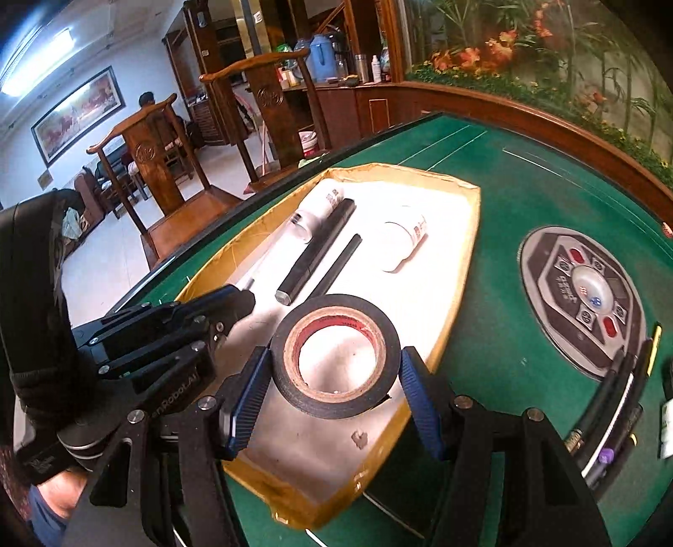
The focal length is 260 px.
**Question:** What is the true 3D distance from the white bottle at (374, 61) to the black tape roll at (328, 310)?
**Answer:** 1553 mm

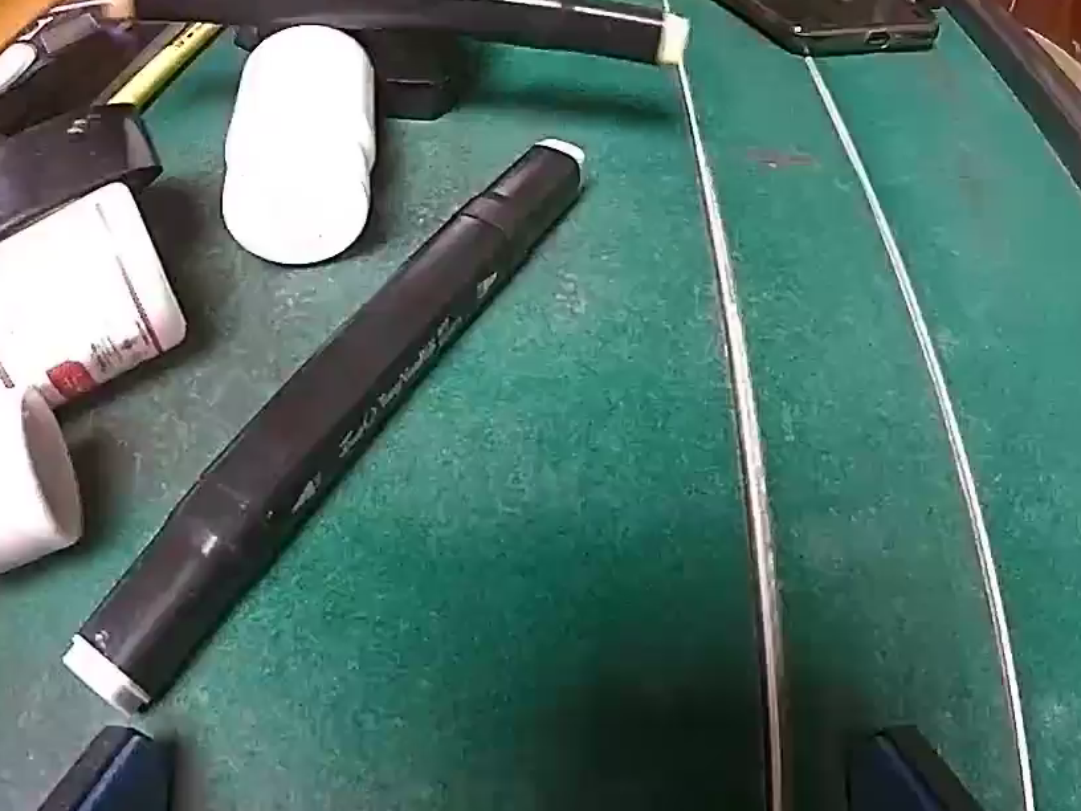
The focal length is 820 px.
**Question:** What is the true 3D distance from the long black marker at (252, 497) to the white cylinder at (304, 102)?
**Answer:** 90 mm

